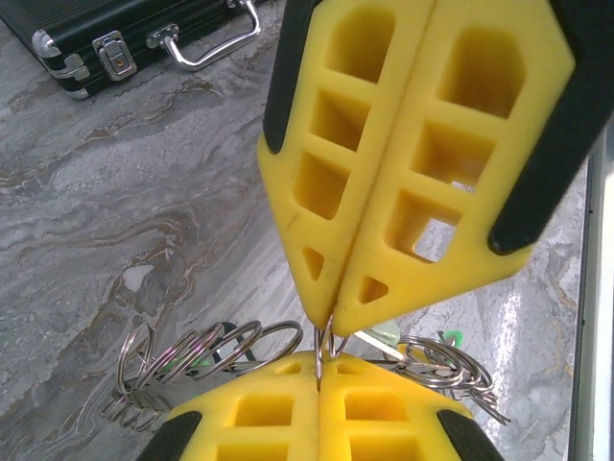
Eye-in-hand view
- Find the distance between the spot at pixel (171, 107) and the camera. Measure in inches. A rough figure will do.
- The spot at pixel (171, 107) sits about 14 in away.
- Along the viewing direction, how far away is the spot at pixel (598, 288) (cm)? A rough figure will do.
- 26 cm, roughly.
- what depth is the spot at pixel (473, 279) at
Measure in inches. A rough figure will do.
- 2 in.
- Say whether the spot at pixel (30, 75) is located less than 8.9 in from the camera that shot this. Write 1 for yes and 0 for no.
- 0
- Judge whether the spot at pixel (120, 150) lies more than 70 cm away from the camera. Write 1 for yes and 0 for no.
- 0
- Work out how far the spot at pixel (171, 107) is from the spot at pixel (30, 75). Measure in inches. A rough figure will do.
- It's about 6 in.
